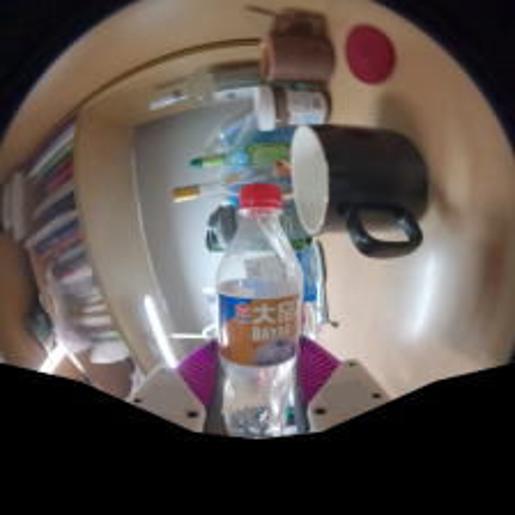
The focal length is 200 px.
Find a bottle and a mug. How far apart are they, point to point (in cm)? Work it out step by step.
Bottle: at (260, 283), depth ≈ 9.8 cm
Mug: at (355, 180), depth ≈ 11.3 cm
Difference across the image ≈ 8.8 cm
Depth difference = 11.3 - 9.8 = 1.5 cm
Distance = sqrt(difference across the image^2 + depth difference^2) = sqrt(8.8^2 + 1.5^2) = 8.9 cm
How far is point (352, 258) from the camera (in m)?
0.277
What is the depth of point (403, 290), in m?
0.162
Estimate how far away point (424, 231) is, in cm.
12.6
